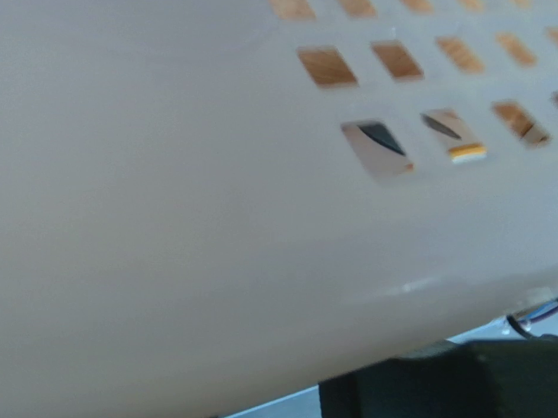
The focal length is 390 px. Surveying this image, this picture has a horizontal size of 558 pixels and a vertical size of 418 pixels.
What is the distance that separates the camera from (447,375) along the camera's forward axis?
34 mm

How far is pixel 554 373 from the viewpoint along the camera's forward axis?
0.105ft

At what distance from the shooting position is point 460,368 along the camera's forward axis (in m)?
0.033

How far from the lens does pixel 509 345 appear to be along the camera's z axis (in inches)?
1.33

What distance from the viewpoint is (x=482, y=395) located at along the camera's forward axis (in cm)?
3.1
